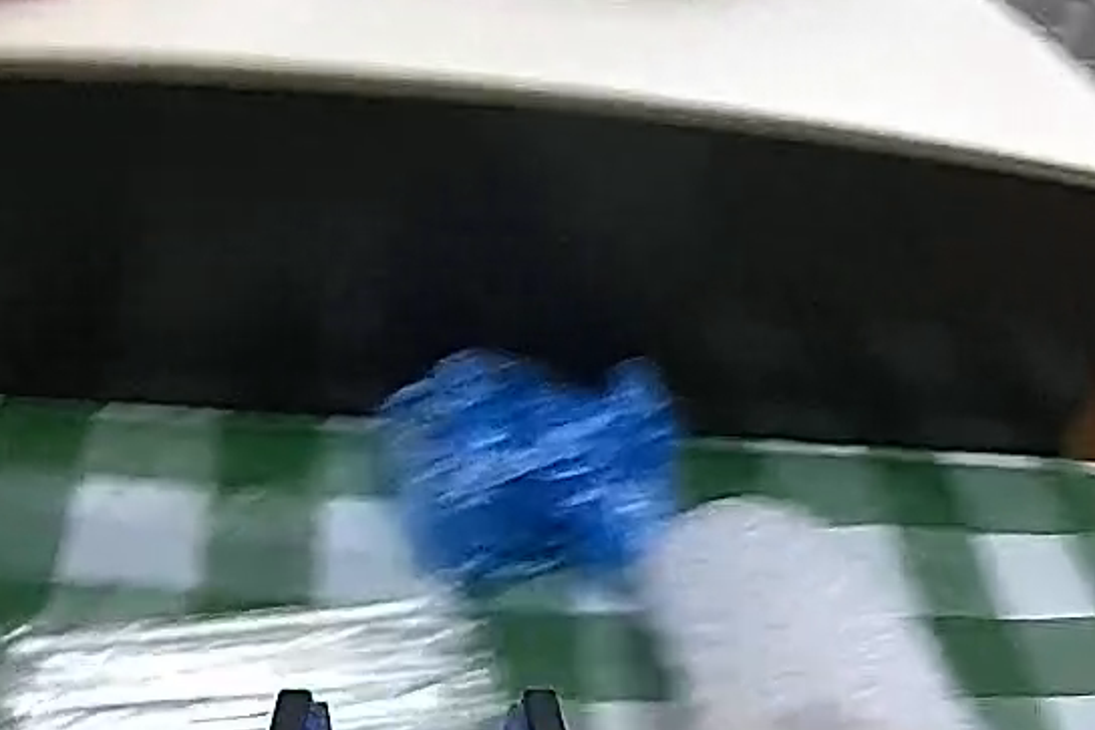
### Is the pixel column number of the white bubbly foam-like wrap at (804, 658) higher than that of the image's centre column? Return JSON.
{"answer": "yes"}

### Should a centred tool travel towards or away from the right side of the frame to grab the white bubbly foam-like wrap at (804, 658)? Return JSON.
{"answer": "towards"}

